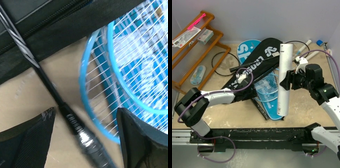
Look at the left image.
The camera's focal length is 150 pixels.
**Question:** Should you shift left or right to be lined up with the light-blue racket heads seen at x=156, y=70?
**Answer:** right

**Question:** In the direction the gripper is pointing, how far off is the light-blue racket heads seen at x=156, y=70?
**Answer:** 6 centimetres

